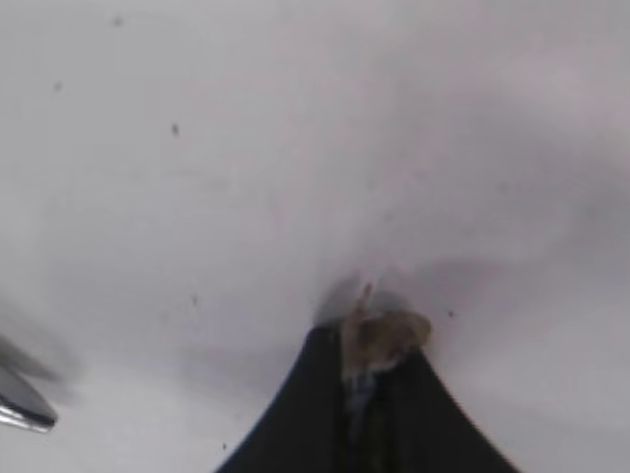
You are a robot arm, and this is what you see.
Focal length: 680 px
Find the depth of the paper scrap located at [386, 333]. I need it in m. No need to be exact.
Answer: 0.11 m
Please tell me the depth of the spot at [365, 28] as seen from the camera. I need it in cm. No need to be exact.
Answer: 10 cm
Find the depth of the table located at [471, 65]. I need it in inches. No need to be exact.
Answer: 4 in
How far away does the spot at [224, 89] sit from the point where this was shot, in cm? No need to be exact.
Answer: 10 cm
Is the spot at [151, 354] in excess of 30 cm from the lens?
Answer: No
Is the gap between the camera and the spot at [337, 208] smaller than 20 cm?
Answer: Yes
